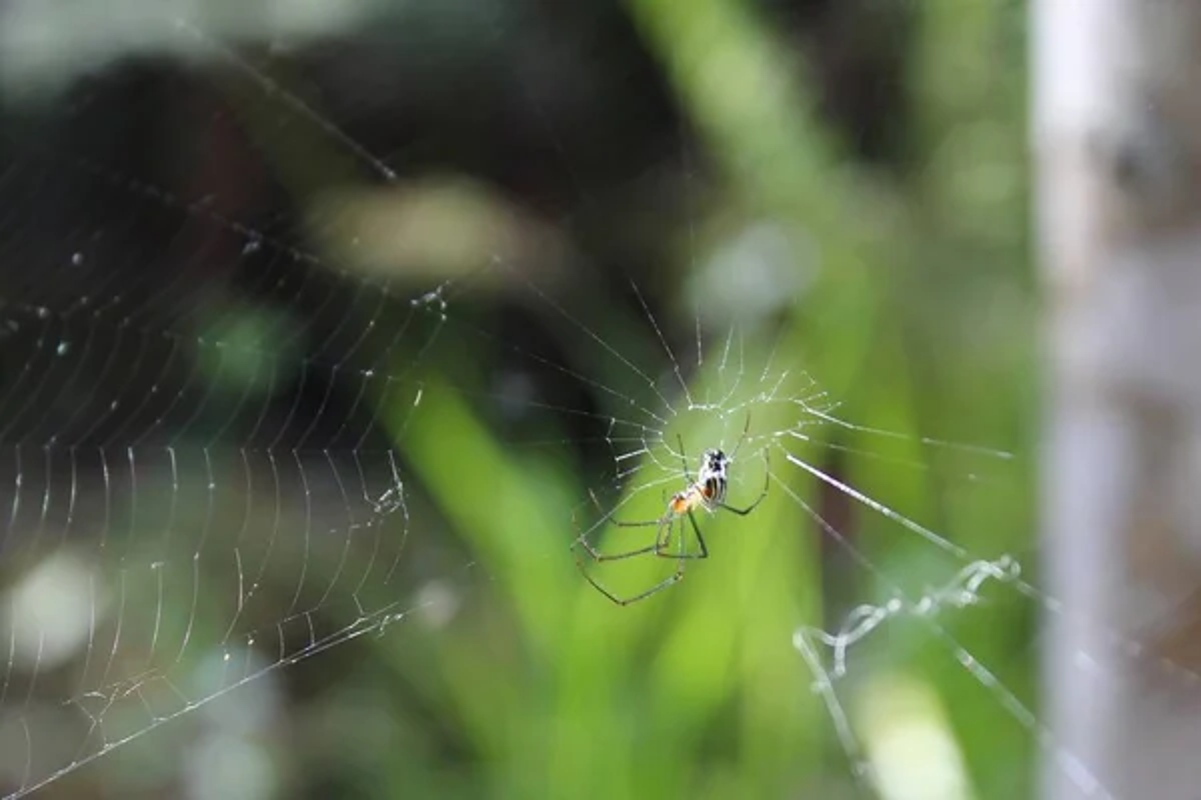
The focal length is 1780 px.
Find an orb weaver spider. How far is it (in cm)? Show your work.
Position in the image: (673, 515)
Opposite edges: (593, 587), (765, 449)
Apparent size = √((765 − 593)² + (587 − 449)²) = 221 px
Actual size ≈ 1.9 cm
Depth = focal length × actual size ÷ apparent size = 1780 × 1.9 ÷ 221 = 15.3 cm
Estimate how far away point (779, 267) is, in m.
0.198
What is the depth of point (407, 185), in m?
0.216
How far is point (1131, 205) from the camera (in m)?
0.114
